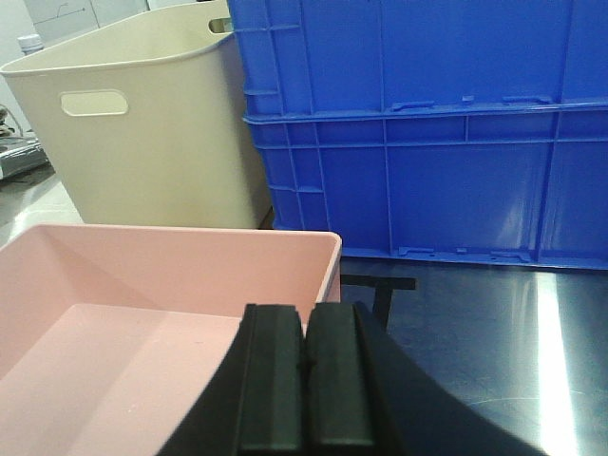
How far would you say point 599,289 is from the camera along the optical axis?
17.06 inches

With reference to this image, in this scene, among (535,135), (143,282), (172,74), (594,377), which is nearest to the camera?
(594,377)

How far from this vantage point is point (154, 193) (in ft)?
1.707

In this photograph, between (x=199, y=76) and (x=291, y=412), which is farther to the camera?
(x=199, y=76)

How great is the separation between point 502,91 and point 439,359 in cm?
22.7

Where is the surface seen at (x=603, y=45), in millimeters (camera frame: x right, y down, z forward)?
(223, -125, 351)

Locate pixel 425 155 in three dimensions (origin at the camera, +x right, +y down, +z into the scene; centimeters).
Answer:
(11.3, -5.4, 43.6)

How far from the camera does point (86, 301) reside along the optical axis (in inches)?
20.24

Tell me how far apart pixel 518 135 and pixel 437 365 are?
0.205 m

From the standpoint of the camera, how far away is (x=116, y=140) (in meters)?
0.489

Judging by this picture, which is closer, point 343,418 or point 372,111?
point 343,418

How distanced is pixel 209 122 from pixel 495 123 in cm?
26.6

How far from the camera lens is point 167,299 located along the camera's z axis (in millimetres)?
478

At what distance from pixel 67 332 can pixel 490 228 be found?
1.427 feet

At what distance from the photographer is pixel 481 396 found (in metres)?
0.356

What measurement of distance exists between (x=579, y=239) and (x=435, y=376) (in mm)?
196

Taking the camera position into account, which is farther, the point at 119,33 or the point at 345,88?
the point at 119,33

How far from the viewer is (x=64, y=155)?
522 millimetres

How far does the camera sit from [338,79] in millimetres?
420

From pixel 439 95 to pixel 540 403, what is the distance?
253mm

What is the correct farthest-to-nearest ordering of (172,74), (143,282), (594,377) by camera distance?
1. (143,282)
2. (172,74)
3. (594,377)

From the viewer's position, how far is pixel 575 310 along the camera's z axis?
0.416 m

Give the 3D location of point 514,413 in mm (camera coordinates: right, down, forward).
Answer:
(151, 144, 341)
